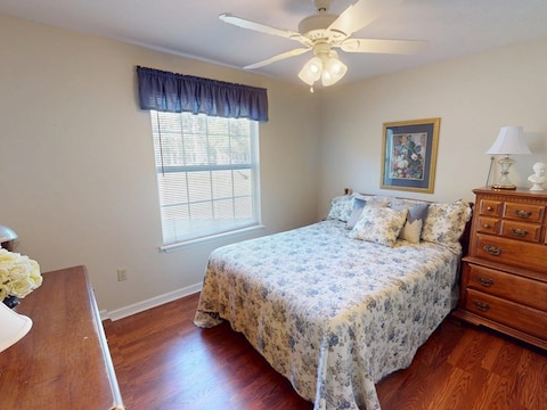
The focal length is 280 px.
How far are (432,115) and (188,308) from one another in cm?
300

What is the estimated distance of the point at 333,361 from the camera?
4.38 ft

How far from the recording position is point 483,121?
2.32 metres

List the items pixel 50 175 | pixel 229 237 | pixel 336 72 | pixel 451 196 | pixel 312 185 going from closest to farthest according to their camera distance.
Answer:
pixel 336 72 → pixel 50 175 → pixel 451 196 → pixel 229 237 → pixel 312 185

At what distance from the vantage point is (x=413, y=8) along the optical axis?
62.8 inches

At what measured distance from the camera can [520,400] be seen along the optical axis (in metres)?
1.49

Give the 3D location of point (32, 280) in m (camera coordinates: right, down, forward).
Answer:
(-0.82, 0.26, 1.05)

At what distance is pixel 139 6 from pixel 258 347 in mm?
2247

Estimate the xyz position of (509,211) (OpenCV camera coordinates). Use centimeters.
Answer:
(172, 5, 189)

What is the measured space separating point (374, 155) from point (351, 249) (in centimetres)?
144

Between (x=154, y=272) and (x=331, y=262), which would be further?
(x=154, y=272)

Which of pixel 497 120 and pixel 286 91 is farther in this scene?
pixel 286 91

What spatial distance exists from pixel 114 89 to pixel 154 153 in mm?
556

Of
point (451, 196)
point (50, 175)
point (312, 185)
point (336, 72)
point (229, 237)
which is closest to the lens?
point (336, 72)

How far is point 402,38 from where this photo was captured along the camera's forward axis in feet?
6.56

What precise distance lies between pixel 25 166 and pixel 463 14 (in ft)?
10.0

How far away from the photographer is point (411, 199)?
2848 mm

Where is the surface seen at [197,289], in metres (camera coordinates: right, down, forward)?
(-0.78, 0.89, 3.04)

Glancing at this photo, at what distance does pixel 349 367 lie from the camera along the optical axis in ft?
4.44

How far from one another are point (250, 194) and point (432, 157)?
6.53 ft

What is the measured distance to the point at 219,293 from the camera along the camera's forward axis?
2.24 meters

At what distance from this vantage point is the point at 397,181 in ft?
9.85

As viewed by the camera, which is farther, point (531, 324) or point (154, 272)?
point (154, 272)
